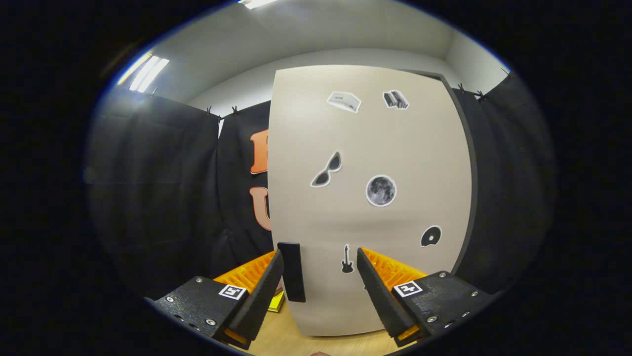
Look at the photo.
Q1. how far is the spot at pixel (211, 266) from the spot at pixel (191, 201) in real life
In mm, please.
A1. 462

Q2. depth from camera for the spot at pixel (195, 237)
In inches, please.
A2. 25.6

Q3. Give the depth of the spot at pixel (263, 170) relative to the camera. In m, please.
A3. 0.796

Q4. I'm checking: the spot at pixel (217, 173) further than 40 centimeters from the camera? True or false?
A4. true

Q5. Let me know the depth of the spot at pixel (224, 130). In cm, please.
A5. 92.8

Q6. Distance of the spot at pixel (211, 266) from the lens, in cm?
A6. 68.7

